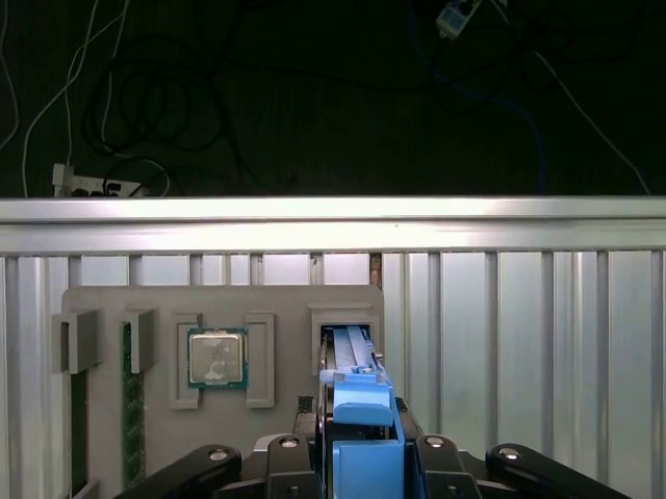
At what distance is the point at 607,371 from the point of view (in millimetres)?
285

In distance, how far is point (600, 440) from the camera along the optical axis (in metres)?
0.285

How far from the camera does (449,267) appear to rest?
0.918 feet

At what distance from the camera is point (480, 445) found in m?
0.281

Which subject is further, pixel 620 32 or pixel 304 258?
pixel 620 32

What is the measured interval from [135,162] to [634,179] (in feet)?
4.464

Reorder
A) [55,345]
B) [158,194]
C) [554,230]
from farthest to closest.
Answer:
1. [158,194]
2. [554,230]
3. [55,345]

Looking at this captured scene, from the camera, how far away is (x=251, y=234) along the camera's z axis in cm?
27.4

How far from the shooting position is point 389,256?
278mm

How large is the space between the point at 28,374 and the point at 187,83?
38.84 inches

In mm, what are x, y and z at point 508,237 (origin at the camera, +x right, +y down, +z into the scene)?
(120, -12, 281)

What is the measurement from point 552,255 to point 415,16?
3.388 feet

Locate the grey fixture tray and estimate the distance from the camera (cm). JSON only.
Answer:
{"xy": [281, 301], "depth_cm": 26.7}

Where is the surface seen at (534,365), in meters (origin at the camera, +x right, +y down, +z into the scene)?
(0.139, 0.077, 0.283)

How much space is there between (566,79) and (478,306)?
112.2 centimetres

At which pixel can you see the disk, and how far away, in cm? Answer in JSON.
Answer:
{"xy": [349, 349], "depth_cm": 18.9}

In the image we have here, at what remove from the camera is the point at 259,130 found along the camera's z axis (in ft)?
3.551

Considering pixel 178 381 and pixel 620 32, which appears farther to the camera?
pixel 620 32

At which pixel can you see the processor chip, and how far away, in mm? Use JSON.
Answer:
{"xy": [218, 360], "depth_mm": 253}

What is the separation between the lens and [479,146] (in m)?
1.108
